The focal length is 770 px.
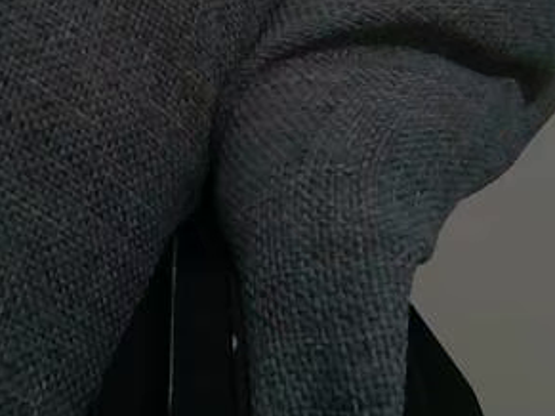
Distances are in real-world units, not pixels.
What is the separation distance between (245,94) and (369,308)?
1.27 inches

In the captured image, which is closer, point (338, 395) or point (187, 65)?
point (338, 395)

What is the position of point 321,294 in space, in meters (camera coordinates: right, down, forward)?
(0.004, 0.007, 0.069)

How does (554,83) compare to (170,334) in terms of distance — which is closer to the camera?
(170,334)

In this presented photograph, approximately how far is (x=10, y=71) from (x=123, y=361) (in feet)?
0.096

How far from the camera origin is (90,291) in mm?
78

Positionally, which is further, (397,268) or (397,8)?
(397,8)

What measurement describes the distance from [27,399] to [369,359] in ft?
0.104

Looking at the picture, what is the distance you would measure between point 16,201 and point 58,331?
1.3 centimetres

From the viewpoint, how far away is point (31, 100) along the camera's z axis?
73mm

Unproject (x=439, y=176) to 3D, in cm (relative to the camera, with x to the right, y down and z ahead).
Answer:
(1.7, -0.3, 8.4)

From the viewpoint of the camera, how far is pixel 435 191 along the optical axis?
0.272 ft

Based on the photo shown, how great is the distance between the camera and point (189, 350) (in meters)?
0.073

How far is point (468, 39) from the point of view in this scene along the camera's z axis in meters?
0.095

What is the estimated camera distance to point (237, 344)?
0.072m

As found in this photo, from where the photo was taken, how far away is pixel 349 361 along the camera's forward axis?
6.7 cm

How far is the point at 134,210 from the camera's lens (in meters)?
0.081

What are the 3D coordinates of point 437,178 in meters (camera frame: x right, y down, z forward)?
(0.016, -0.003, 0.084)

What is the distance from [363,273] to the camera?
0.229 ft

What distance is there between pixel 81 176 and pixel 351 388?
0.107 ft
